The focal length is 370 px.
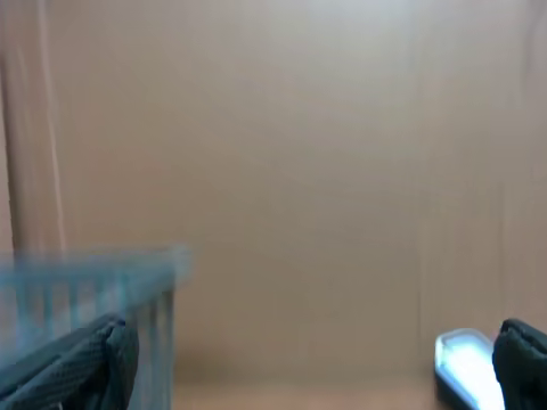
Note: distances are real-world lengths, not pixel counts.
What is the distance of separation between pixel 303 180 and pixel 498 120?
1.134ft

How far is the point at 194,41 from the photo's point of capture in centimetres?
66.4

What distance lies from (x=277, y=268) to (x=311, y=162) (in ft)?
0.65

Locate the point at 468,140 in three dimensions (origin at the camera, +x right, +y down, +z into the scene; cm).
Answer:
(33.2, -10.9, 59.8)

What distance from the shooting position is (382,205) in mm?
628

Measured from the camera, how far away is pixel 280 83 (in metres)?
0.64

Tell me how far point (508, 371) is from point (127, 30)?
761 millimetres

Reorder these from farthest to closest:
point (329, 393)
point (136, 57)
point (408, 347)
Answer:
point (136, 57) → point (408, 347) → point (329, 393)

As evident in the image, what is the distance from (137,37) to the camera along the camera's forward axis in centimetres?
67.9

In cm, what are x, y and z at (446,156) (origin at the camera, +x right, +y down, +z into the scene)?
(29.5, -8.3, 60.5)

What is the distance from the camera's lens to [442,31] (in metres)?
0.59

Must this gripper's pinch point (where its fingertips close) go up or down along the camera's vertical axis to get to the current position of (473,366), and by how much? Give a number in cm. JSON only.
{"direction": "down", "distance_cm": 19.2}

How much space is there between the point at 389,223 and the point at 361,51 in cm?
29.8

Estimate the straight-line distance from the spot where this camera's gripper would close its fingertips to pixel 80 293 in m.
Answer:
0.48

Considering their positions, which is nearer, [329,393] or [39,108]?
[329,393]

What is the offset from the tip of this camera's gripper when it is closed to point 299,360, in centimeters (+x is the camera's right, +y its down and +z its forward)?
(3.9, 24.9, 57.6)

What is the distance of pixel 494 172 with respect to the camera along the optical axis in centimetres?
59.5

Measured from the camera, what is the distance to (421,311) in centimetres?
63.1

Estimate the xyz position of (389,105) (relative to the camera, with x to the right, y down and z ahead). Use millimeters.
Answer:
(198, -170, 615)

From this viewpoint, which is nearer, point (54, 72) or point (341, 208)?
point (341, 208)

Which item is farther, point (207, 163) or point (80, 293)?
point (207, 163)

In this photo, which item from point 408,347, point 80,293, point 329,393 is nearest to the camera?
point 80,293

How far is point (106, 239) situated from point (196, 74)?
1.124 ft

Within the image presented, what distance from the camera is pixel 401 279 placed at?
24.87 inches

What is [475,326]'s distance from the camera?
2.028 ft

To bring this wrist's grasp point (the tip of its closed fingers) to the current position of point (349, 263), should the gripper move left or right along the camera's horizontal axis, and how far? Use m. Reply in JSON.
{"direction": "right", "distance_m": 0.126}

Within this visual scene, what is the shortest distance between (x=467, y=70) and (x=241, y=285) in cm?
54.1
